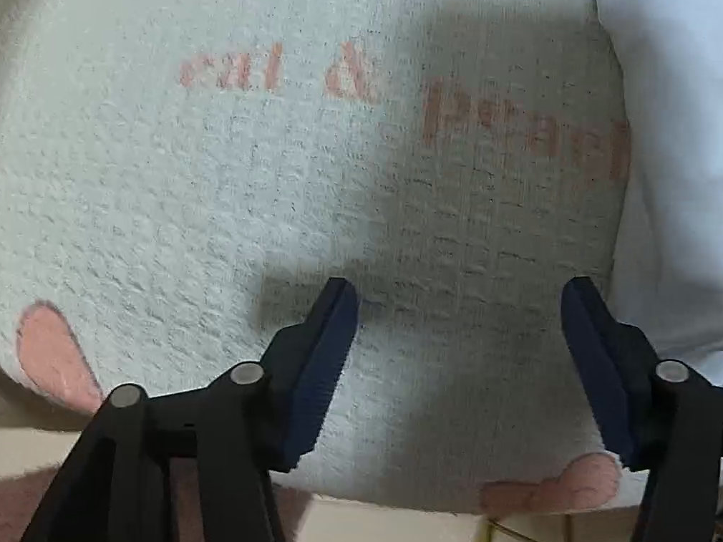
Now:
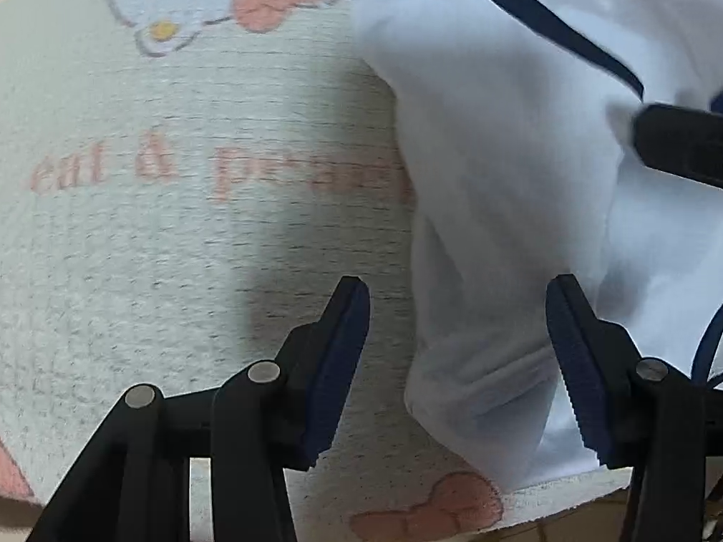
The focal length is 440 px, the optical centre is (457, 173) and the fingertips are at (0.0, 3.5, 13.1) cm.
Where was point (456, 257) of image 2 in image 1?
[661, 244]
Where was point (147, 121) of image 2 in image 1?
[344, 31]
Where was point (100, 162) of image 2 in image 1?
[278, 66]
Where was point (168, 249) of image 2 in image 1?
[357, 179]
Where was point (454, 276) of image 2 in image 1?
[656, 262]
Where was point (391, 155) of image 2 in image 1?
[610, 126]
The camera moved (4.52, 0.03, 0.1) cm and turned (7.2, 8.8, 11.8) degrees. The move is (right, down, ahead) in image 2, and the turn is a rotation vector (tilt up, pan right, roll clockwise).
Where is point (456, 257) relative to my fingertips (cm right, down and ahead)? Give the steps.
In image 1: (661, 244)
Lens distortion: too large to triangulate
Depth by eye ≈ 12.4 cm
Right of the camera = (x - centre x) × depth / focal length = (456 - 457) × 12.4 / 440 = 0.0 cm
Down from the camera = (y - centre y) × depth / focal length = (257 - 173) × 12.4 / 440 = 2.4 cm
From the fingertips = (right, down, depth) - fingertips = (0.0, 2.4, 12.4) - (0.0, 3.5, 13.1) = (0.0, -1.1, -0.7) cm
Between the fingers? maybe
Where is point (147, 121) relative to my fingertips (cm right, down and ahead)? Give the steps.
In image 1: (344, 31)
Lens distortion: too large to triangulate
Depth by eye ≈ 12.2 cm
Right of the camera ≈ -10.6 cm
Down from the camera ≈ -1.8 cm
From the fingertips = (right, down, depth) - fingertips = (-10.6, -1.8, 12.2) - (0.0, 3.5, 13.1) = (-10.6, -5.3, -0.9) cm
Between the fingers? no
